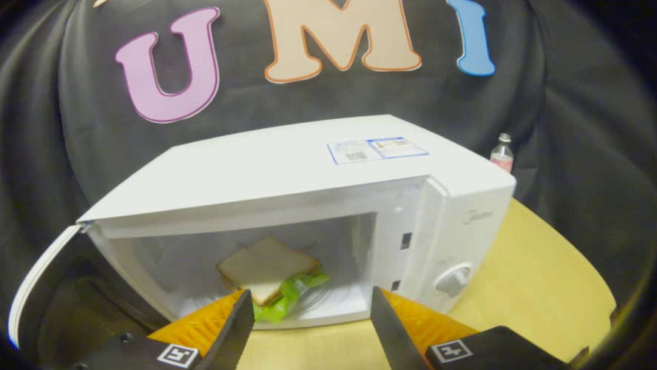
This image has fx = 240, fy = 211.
The picture puts the spot at pixel (157, 339) at a depth of 6.2 centimetres.
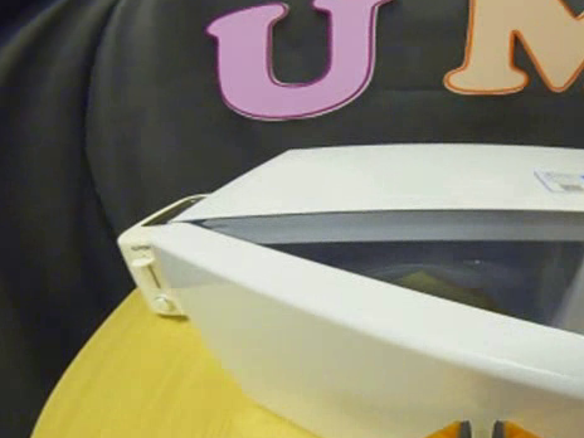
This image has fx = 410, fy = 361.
The picture puts the spot at pixel (456, 67) at a depth of 52.7 centimetres.
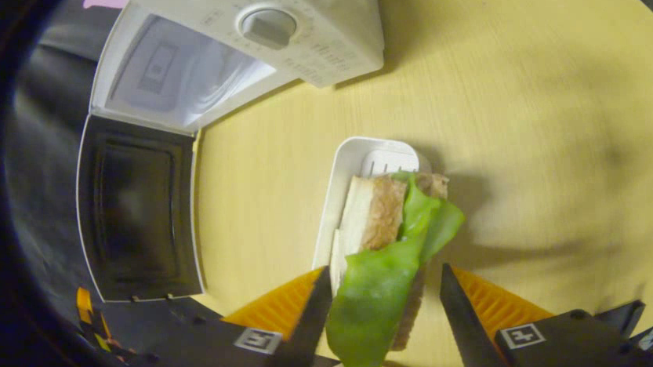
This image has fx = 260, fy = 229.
The picture puts the spot at pixel (535, 31) at a depth of 13.6 centimetres.
